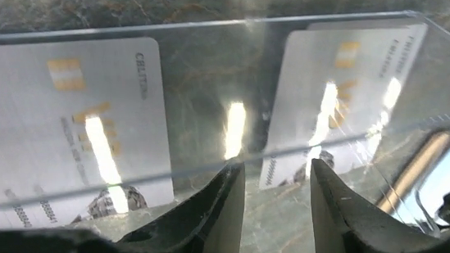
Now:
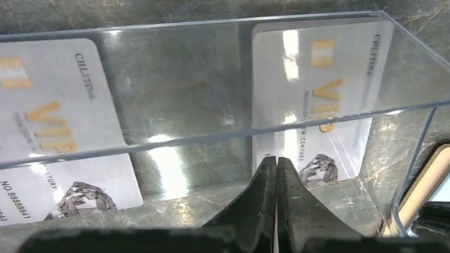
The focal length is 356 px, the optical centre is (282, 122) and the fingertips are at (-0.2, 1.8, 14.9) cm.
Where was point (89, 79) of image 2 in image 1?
[145, 79]
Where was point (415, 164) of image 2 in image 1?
[410, 151]
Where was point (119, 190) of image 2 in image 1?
[153, 188]
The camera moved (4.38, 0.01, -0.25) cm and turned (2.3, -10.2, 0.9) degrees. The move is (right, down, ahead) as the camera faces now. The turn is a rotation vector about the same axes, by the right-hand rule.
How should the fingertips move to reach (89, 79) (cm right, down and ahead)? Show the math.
In image 1: (145, 79)
Lens distortion: small
Corrected for the turn = (145, 79) rotated by (-2.3, 10.2, -0.9) degrees = (214, 97)
Parallax in x = 214 − 89 = 125 px
Pixels from centre = 214 − 282 = -68 px
Depth = (focal length × move right − pixels from centre × move ahead) / parallax = (356 × 4.38 − (-68) × (-0.25)) / 125 = (1559.28 − 17) / 125 = 1542.28 / 125 = 12.3 cm
Right of the camera = (x − centre x) × depth / focal length = (89 − 282) × 12.3 / 356 = -6.7 cm
Down from the camera = (y − centre y) × depth / focal length = (79 − 122) × 12.3 / 356 = -1.5 cm
Offset = (right, down, depth) − fingertips = (-6.7, -1.5, 12.3) − (-0.2, 1.8, 14.9) = (-6.5, -3.3, -2.6) cm
Would the fingertips close on that exact spot? no
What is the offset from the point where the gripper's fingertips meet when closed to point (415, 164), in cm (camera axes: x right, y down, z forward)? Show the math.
In image 1: (410, 151)
Lens distortion: small
Corrected for the turn = (410, 151) rotated by (-2.3, 10.2, -0.9) degrees = (489, 166)
Parallax in x = 489 − 415 = 74 px
Pixels from centre = 489 − 282 = 207 px
Depth = (focal length × move right − pixels from centre × move ahead) / parallax = (356 × 4.38 − 207 × (-0.25)) / 74 = (1559.28 − (-51.75)) / 74 = 1611.03 / 74 = 21.8 cm
Right of the camera = (x − centre x) × depth / focal length = (415 − 282) × 21.8 / 356 = 8.1 cm
Down from the camera = (y − centre y) × depth / focal length = (164 − 122) × 21.8 / 356 = 2.6 cm
Offset = (right, down, depth) − fingertips = (8.1, 2.6, 21.8) − (-0.2, 1.8, 14.9) = (8.3, 0.8, 6.9) cm
Would the fingertips close on that exact spot? no
